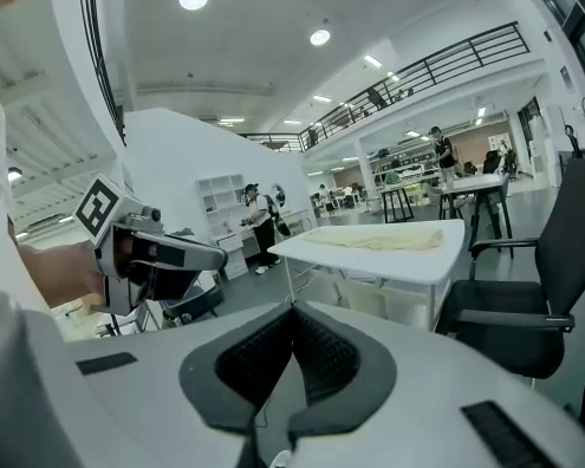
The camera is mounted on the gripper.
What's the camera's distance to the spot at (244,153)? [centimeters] Its depth is about 377.7 centimeters.
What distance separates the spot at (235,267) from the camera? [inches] 124.2 inches, roughly.
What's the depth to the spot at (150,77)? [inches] About 135.3 inches from the camera.
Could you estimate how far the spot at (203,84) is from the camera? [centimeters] That's 479.5 centimeters.
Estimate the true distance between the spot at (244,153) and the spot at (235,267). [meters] roughly 2.544 meters
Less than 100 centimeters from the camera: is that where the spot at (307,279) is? no
